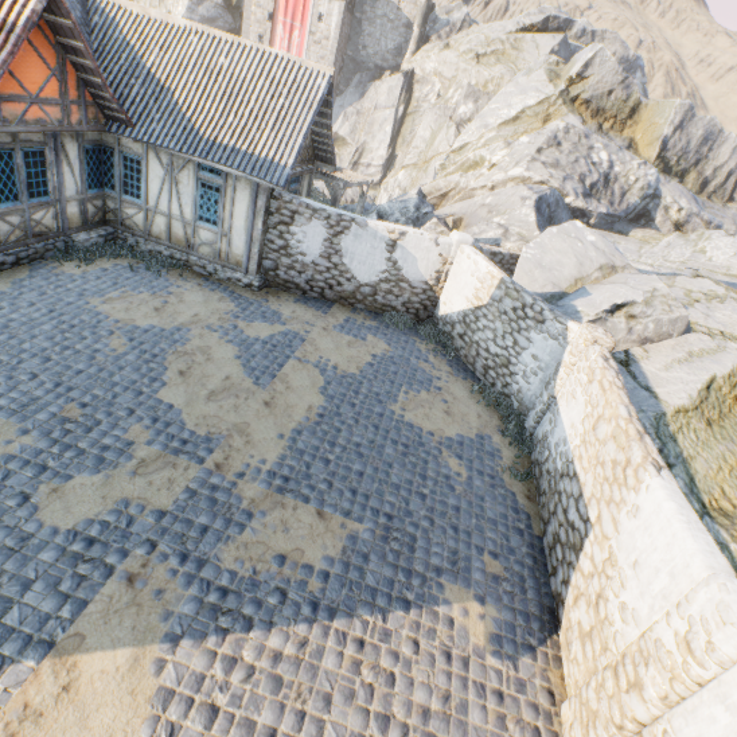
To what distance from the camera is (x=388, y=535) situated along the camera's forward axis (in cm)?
754

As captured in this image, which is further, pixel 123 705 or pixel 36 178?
pixel 36 178

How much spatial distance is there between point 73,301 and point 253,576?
27.7 feet

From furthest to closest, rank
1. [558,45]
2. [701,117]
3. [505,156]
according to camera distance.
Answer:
[558,45] > [701,117] > [505,156]

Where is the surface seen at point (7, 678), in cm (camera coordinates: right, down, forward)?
(-386, 331, 492)

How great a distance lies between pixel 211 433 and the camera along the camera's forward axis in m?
8.45

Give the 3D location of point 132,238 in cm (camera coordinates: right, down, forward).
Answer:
(-744, -413, 1383)

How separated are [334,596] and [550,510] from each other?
4562mm

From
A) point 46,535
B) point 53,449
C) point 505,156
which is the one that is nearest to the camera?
point 46,535

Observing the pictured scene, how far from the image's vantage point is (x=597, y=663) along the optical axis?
5694 millimetres

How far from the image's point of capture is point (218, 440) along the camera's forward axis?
835 cm

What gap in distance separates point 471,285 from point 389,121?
32.4 metres

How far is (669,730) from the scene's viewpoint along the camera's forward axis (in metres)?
4.34

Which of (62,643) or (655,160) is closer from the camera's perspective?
(62,643)

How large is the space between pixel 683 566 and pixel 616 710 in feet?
5.97

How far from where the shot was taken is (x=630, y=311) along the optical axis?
10.7m

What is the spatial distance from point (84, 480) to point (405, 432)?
6063mm

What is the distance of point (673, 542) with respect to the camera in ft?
16.6

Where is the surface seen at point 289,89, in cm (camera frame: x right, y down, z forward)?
(-222, -795, 1208)

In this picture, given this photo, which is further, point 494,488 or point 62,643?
point 494,488

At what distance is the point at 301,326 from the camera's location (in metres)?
12.7

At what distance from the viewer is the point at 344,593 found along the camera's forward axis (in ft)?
21.5

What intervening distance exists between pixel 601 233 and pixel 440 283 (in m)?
11.7
